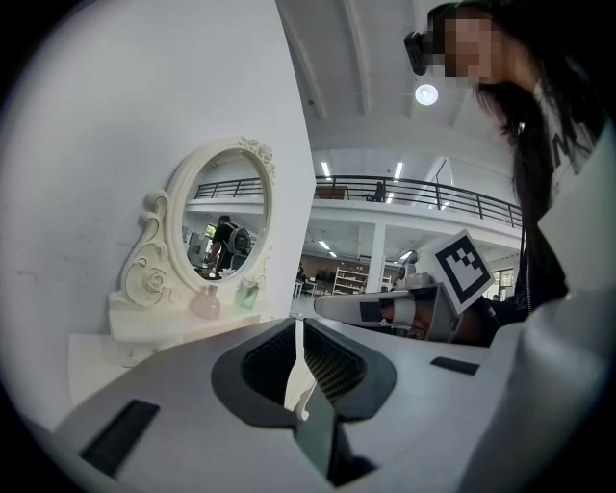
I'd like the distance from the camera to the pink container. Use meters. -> 0.40m
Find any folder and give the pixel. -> no folder visible
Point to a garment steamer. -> not in frame
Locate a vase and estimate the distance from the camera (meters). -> (x=248, y=296), 0.60m
